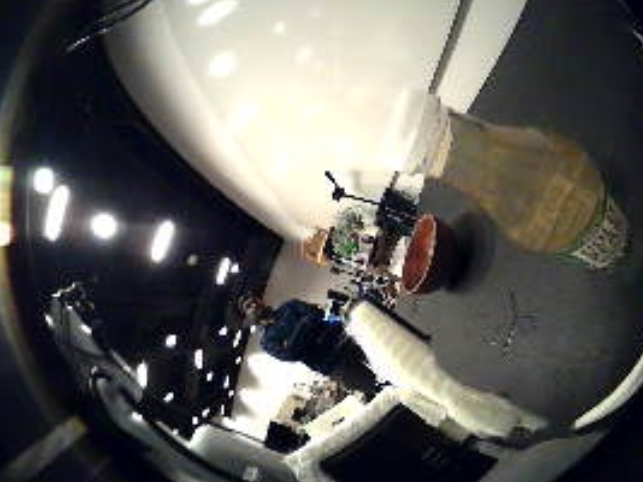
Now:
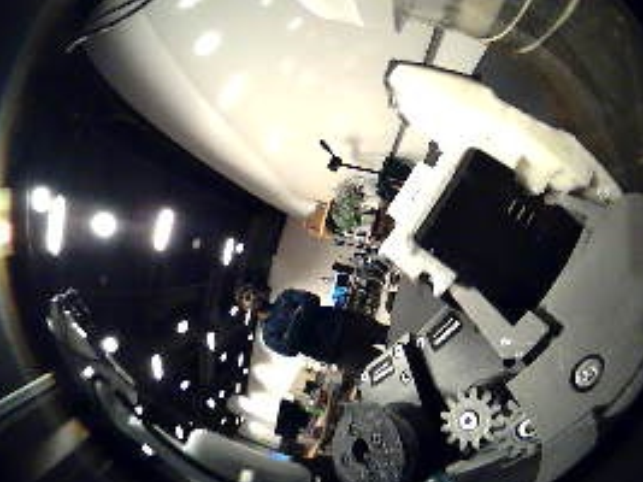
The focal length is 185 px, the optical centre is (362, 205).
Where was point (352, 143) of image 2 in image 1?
[354, 176]
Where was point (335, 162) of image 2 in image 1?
[339, 192]
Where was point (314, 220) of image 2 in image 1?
[312, 245]
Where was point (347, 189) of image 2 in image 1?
[347, 217]
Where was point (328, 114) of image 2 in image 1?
[335, 148]
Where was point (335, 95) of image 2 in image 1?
[343, 132]
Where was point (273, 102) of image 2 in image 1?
[285, 133]
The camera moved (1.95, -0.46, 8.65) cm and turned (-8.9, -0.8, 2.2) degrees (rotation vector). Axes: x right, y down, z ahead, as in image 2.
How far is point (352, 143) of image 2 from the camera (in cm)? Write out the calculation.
In image 1: (354, 176)
Lens distortion: small
Without the rotation = (354, 176) rotated by (8.9, 0.8, -2.2) degrees = (355, 146)
Shift in x = 355 - 352 = 3 px, too small to triangulate
Depth ~ 115.4 cm
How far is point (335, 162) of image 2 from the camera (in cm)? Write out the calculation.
In image 1: (339, 192)
Lens distortion: small
Without the rotation = (339, 192) rotated by (8.9, 0.8, -2.2) degrees = (340, 163)
Shift in x = 340 - 335 = 5 px, too small to triangulate
Depth ~ 120.1 cm
